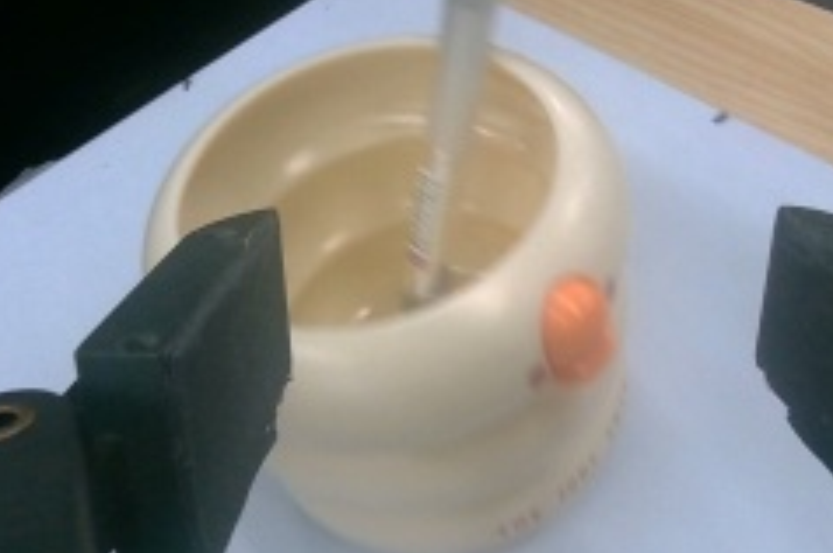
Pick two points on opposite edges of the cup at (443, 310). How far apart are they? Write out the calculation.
True span ≈ 12.0 cm
Endpoints: (296, 67), (559, 501)
Span in the image = sqrt((559 - 296)^2 + (501 - 67)^2) = 507 px
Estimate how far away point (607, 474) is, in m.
0.208
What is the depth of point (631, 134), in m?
0.286
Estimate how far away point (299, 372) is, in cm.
13.2
